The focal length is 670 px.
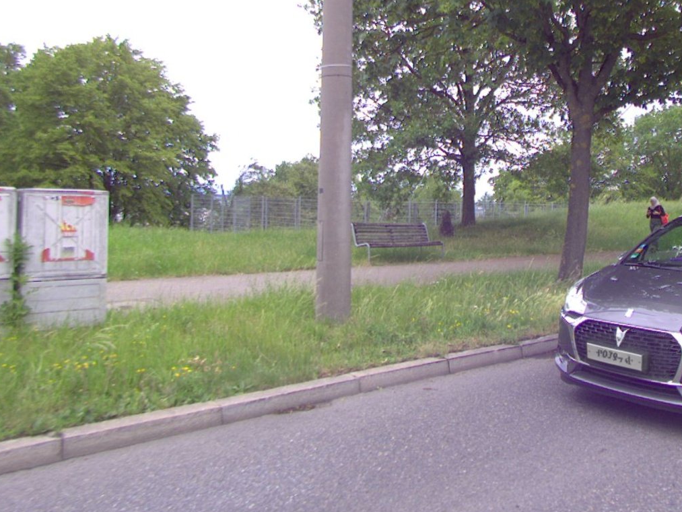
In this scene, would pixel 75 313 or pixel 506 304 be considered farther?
pixel 506 304

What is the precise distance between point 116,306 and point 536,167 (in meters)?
13.0

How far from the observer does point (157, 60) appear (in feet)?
166

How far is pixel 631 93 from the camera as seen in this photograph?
9.72m

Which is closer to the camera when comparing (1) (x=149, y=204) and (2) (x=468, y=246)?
(2) (x=468, y=246)

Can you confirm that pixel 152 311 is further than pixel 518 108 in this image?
No

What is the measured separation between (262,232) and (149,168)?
94.3 feet

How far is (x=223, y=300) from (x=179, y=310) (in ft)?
2.57

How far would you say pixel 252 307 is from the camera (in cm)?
772

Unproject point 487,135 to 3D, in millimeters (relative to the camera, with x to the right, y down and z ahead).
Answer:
(4763, -3768, 21148)

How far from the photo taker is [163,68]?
47.1 m

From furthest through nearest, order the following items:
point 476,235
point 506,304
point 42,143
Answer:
point 42,143, point 476,235, point 506,304

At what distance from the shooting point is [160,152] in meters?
41.8

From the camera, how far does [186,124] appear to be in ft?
151

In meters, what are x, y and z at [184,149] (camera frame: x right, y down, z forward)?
(-11.55, -7.68, 50.74)

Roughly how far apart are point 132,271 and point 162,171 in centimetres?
3909

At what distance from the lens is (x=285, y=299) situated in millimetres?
8037

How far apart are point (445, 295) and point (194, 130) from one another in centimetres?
4399

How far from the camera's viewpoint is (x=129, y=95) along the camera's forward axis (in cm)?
4768

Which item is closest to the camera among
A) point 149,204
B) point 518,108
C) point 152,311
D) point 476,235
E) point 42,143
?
point 152,311

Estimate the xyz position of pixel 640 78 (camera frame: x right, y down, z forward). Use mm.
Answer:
(4515, -2562, 9538)

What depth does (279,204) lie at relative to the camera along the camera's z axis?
53826mm

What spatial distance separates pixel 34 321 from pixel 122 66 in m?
39.5
